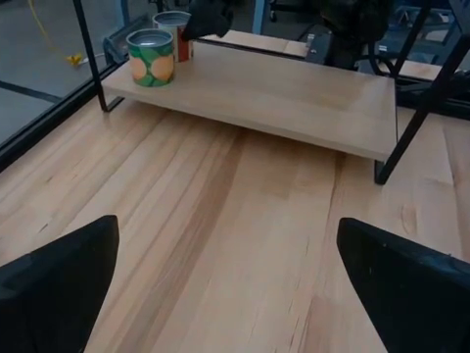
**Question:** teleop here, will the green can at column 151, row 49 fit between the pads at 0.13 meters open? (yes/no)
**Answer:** yes

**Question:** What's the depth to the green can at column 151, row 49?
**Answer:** It's roughly 16.6 inches from the lens.

